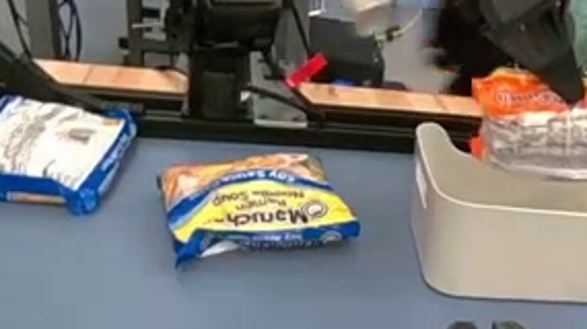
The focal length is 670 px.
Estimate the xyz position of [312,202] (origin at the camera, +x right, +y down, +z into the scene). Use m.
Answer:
(0.015, 0.029, 0.510)

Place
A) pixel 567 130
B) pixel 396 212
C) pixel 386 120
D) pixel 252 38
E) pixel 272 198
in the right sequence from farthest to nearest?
pixel 386 120 > pixel 252 38 > pixel 396 212 > pixel 272 198 > pixel 567 130

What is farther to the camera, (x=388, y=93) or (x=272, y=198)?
(x=388, y=93)

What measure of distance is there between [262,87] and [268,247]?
0.779ft

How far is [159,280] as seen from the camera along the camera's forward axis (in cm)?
46.7

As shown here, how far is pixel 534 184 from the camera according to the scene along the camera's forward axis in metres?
0.556

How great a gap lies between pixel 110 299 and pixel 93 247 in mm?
63

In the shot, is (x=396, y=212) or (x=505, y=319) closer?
(x=505, y=319)

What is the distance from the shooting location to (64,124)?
60.6cm

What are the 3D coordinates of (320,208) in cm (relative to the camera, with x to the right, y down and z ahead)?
(2.1, 3.3, 50.5)

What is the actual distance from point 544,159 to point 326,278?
17.3 centimetres

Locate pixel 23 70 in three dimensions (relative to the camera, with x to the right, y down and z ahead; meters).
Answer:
(-0.225, -0.077, 0.649)

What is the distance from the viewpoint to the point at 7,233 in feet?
1.665

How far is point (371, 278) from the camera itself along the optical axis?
48.3 cm

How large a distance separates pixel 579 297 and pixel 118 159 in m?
0.384

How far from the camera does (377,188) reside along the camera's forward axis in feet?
2.014

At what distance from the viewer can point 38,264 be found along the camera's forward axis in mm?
477

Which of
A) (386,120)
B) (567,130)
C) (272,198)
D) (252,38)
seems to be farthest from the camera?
(386,120)

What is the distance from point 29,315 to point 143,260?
83 mm

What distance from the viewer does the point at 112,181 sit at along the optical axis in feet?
1.918

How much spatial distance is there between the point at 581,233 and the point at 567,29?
0.448 ft

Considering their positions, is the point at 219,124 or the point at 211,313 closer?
the point at 211,313

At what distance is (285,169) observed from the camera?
0.543m
